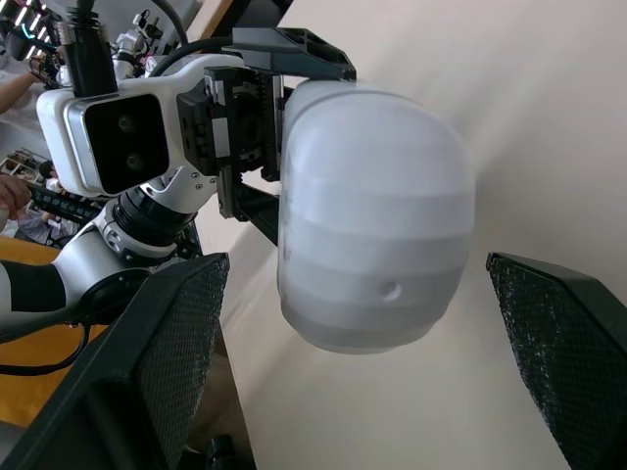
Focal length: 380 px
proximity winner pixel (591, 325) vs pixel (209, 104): pixel (591, 325)
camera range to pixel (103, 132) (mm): 151
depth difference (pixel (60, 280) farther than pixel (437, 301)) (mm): 211
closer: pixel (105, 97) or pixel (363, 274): pixel (363, 274)
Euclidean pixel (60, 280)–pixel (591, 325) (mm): 346
